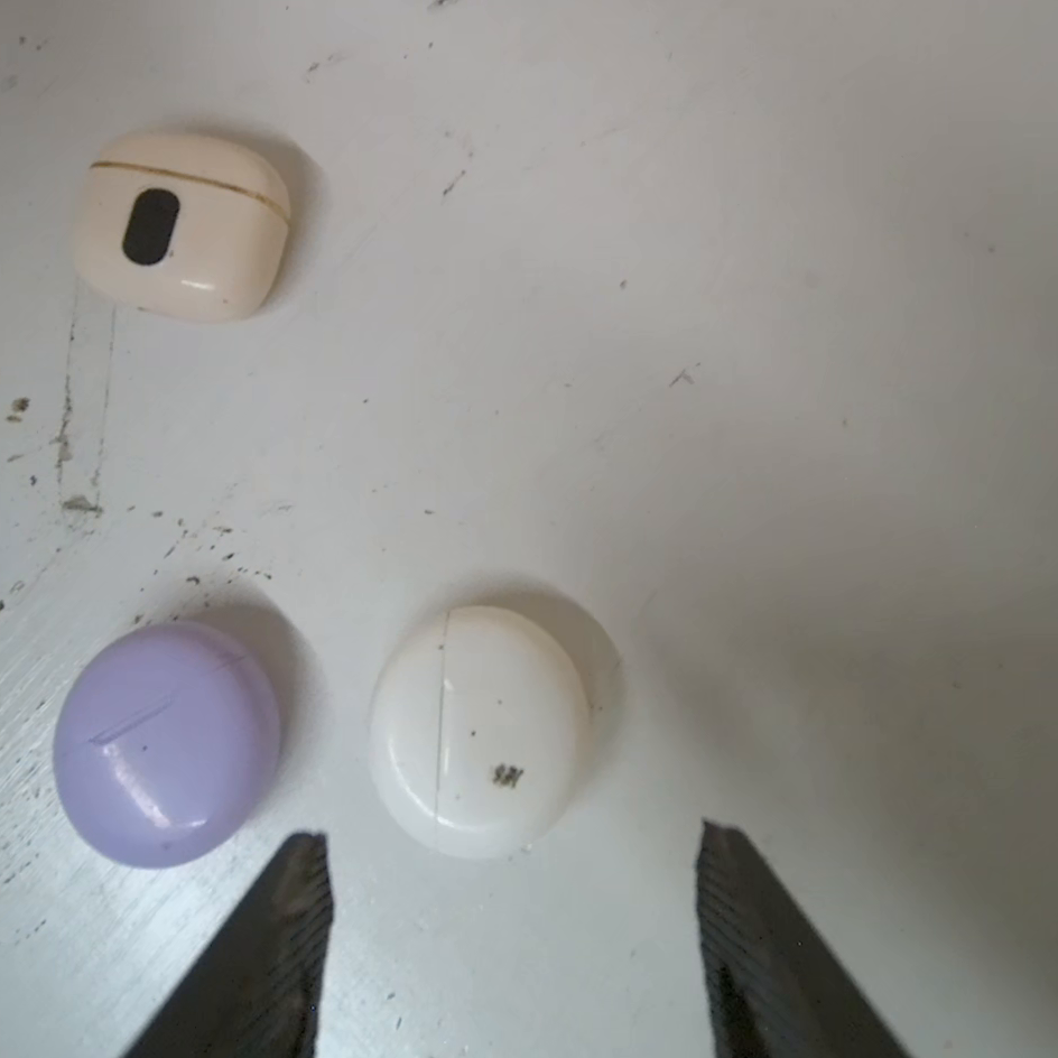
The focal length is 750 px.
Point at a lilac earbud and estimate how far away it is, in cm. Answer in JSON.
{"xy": [167, 714], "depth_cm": 16.5}
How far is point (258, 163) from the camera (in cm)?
19.6
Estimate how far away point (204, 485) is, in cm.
19.6
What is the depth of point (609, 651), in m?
0.180
